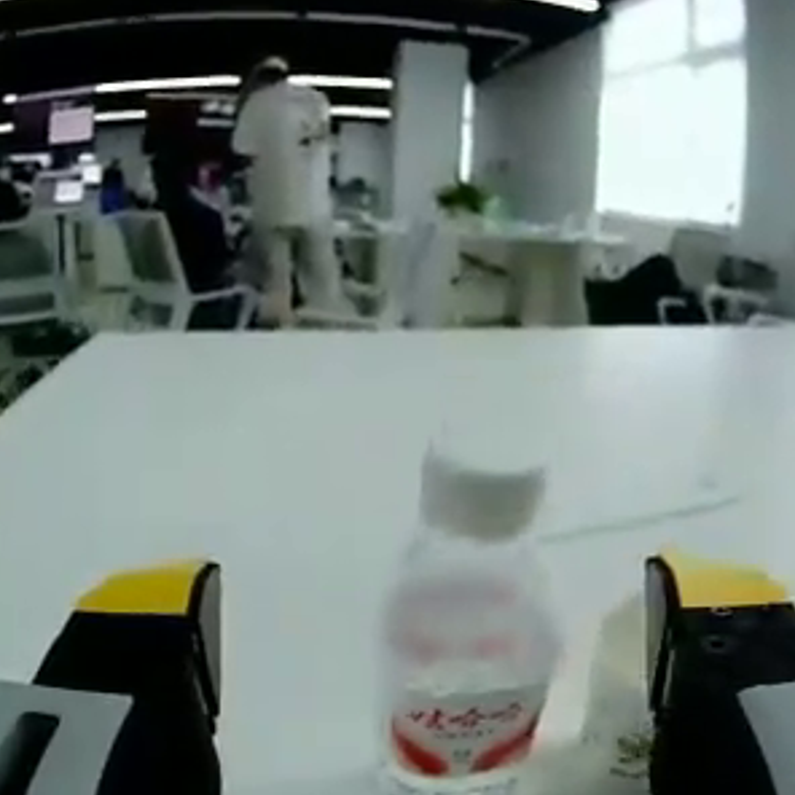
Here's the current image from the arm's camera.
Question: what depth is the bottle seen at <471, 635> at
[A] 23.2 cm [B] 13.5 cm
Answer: B

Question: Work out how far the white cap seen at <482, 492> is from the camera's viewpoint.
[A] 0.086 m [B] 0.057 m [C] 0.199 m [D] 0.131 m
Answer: D

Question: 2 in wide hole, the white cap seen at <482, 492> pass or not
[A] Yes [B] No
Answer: A

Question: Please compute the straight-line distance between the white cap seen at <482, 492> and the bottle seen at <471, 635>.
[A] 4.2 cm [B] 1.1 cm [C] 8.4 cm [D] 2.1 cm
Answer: A

